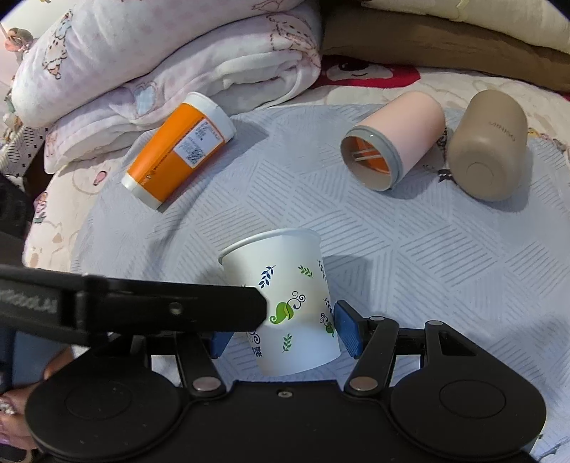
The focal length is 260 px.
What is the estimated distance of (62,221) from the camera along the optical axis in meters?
0.39

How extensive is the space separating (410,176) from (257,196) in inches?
6.07

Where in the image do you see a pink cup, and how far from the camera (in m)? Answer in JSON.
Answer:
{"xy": [392, 139], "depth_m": 0.185}

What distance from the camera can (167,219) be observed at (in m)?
0.28

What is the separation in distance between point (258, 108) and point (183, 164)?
15.6 cm

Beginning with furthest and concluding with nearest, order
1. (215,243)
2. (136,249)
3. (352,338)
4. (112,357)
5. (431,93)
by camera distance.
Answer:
(431,93) → (136,249) → (215,243) → (352,338) → (112,357)

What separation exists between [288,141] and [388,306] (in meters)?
0.21

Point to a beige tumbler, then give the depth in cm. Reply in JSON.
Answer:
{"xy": [488, 146], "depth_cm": 15.1}

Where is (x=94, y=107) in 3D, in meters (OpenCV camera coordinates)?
(-0.347, -0.259, 0.344)

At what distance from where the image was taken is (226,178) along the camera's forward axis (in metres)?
0.29

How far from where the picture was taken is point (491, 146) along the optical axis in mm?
149

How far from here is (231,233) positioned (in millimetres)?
251

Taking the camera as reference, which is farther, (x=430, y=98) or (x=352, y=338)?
(x=430, y=98)

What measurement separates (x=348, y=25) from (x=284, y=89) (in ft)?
0.57

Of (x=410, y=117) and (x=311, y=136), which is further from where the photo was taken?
(x=311, y=136)

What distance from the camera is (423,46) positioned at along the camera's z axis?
0.29 metres

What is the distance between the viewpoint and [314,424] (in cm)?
4.6

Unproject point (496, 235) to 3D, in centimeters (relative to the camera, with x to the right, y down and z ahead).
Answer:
(19.3, -1.1, 18.1)

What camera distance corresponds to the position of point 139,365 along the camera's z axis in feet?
0.20
